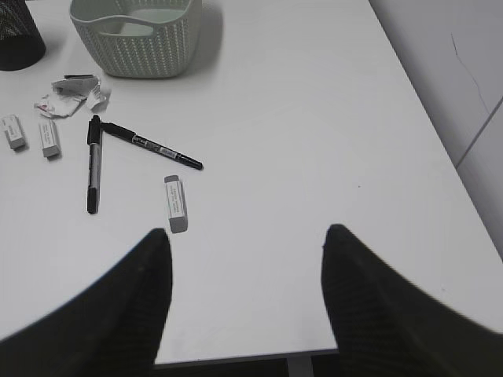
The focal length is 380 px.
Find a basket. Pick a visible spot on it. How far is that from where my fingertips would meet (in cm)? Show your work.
Where the fingertips would meet: at (249, 255), depth ~ 12.1 cm
Basket: at (135, 38), depth ~ 46.5 cm
Ahead = object depth - fingertip depth = 46.5 - 12.1 = 34.4 cm
Right of the fingertips ~ -13.9 cm
Down from the fingertips ~ -18.8 cm
Total distance = sqrt(ahead**2 + right**2 + down**2) = sqrt(34.4**2 + (-13.9)**2 + (-18.8)**2) = 41.6 cm
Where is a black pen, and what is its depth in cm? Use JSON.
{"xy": [111, 129], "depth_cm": 46.2}
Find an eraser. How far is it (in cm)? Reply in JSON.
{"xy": [11, 125], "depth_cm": 46.0}
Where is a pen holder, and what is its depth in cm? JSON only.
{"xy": [21, 43], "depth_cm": 52.8}
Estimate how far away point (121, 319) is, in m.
0.076
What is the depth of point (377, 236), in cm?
38.0
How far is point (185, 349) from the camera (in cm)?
31.8
